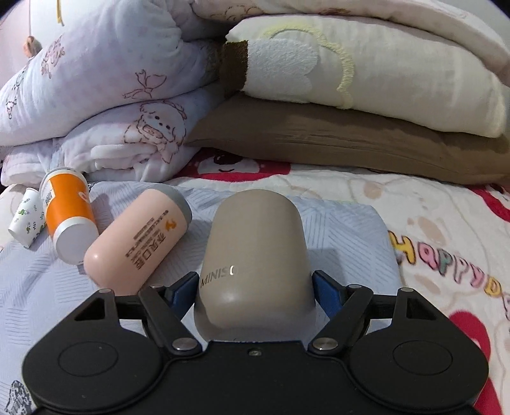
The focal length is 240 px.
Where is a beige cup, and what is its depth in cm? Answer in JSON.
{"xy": [255, 255], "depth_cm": 11.6}
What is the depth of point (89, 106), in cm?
28.0
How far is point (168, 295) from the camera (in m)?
0.10
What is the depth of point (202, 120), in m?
0.38
